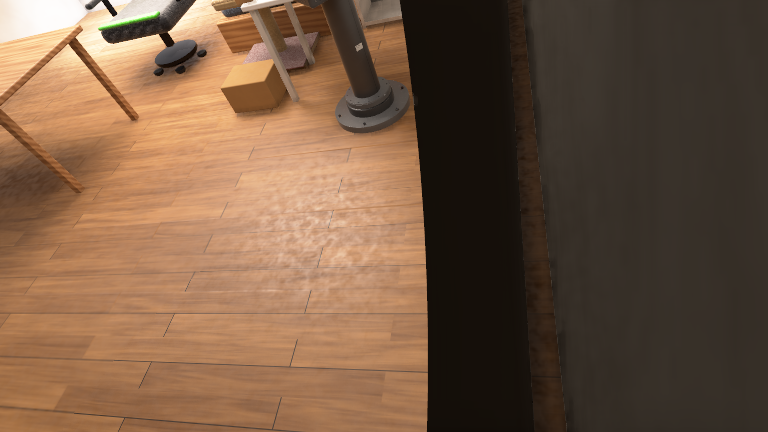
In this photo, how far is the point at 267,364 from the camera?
1.88m

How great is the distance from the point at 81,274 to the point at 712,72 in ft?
9.93

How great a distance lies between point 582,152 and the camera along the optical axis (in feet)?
2.32

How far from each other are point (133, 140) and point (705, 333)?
12.609 ft

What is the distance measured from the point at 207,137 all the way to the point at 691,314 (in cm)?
328.7

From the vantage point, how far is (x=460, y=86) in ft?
0.12

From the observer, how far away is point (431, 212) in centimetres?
2.2

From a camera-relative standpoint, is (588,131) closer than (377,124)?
Yes

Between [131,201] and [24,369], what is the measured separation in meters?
1.10

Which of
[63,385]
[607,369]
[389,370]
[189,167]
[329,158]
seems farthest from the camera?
[189,167]

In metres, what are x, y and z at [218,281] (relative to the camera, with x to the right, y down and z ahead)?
(-0.820, 0.325, 2.261)

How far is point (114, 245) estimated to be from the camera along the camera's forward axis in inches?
104.99

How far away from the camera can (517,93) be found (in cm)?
260.0

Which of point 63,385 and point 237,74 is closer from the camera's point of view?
point 63,385

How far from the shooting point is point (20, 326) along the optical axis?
242.7 cm

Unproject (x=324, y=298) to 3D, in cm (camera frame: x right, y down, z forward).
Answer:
(-26.4, 36.6, 202.5)

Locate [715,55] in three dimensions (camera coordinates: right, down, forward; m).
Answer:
(0.163, -0.079, 0.224)

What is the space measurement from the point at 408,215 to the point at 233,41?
2.63 metres

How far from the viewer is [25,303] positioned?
2.54 meters

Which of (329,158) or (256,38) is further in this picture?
(256,38)

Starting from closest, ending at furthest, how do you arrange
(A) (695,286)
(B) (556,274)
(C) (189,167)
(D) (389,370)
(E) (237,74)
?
(A) (695,286)
(B) (556,274)
(D) (389,370)
(C) (189,167)
(E) (237,74)

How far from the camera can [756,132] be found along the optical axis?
19.1cm

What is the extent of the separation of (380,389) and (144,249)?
1.67 metres
